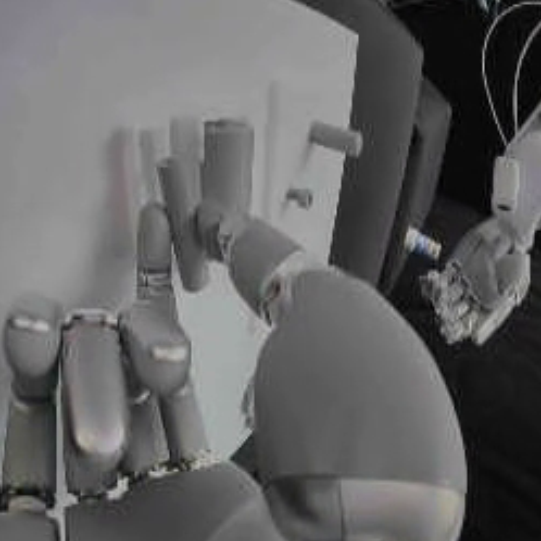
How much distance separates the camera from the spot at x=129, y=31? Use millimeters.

107 mm.

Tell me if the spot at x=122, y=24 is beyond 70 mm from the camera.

Yes.

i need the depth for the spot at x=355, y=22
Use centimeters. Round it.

28 cm.

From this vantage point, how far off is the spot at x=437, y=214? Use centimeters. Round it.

265 cm.

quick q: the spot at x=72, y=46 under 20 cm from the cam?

Yes.

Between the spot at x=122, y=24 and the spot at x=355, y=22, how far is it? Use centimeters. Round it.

28 cm.

